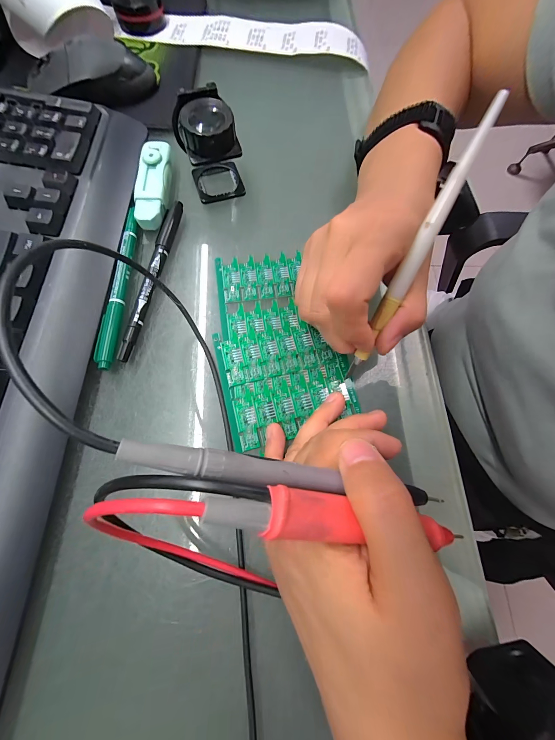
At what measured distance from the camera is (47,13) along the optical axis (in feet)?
0.776

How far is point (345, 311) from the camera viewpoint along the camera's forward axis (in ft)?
0.444

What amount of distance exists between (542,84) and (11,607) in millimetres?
467

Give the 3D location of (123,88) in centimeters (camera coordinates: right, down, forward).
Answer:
(-14.9, -27.1, 26.2)

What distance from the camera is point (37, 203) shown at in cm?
19.2

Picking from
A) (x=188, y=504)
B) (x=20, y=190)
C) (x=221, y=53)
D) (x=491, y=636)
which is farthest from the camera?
(x=221, y=53)

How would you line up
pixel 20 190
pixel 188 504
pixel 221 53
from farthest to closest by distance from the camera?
pixel 221 53
pixel 20 190
pixel 188 504

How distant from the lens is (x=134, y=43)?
30.6 cm

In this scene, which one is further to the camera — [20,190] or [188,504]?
[20,190]

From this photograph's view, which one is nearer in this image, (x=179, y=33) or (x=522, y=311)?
(x=522, y=311)

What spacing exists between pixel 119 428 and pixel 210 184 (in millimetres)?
226

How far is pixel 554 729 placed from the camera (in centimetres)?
10.2

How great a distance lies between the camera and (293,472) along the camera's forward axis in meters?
0.095

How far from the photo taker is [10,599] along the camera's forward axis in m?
0.142

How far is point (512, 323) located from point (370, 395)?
0.385ft

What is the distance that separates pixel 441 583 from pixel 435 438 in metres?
0.124

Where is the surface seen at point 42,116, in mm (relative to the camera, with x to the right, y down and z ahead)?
(-187, -202, 217)

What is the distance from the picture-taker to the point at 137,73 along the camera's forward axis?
26.5 centimetres

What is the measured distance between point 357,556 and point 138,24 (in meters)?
0.522

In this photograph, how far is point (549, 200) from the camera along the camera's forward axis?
19.0 cm

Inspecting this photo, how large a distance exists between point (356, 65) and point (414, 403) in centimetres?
37.3

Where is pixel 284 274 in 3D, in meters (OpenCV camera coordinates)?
(0.005, -0.077, 0.217)
